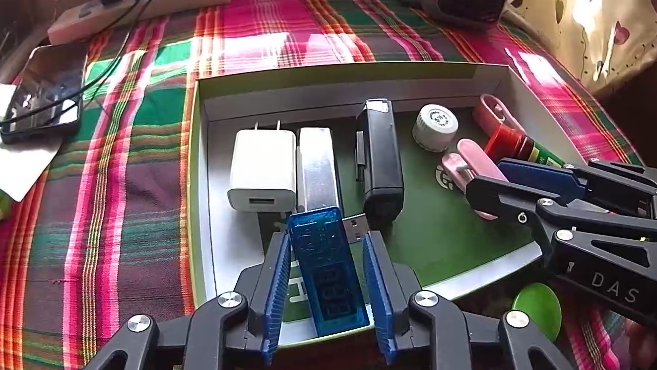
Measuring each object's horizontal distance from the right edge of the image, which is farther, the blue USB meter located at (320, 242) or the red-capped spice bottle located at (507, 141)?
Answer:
the blue USB meter
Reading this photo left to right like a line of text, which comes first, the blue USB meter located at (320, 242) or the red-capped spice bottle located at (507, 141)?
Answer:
the blue USB meter
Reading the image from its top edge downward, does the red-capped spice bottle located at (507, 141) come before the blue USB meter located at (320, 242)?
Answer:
yes
